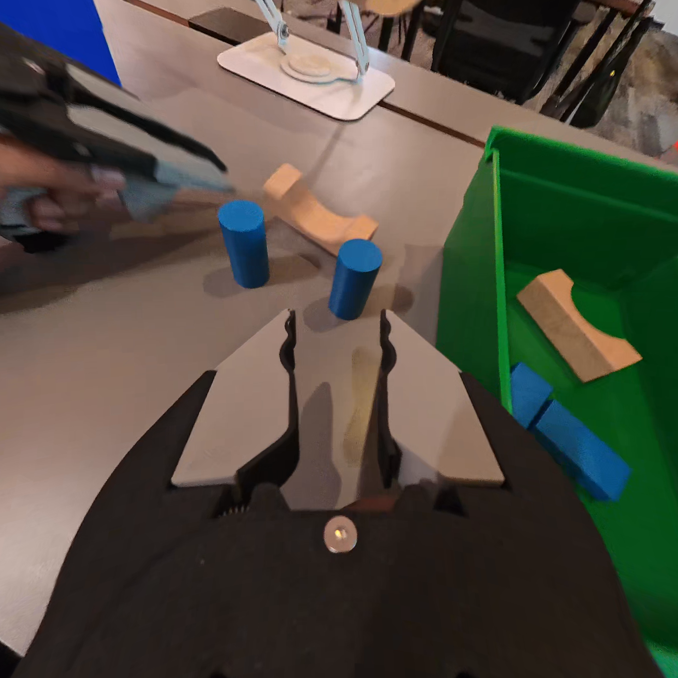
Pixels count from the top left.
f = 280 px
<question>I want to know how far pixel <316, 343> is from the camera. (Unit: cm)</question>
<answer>Approximately 22.0 centimeters.</answer>
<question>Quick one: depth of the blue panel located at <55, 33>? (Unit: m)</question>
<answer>The blue panel located at <55, 33> sits about 0.270 meters away.</answer>
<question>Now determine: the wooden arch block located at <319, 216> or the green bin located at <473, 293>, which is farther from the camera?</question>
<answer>The wooden arch block is further.</answer>
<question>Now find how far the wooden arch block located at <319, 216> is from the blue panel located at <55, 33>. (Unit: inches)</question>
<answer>Just about 12.0 inches.</answer>
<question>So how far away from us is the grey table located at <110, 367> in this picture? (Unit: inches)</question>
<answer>Close to 7.5 inches.</answer>
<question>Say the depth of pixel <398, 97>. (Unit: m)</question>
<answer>Its depth is about 0.424 meters.</answer>
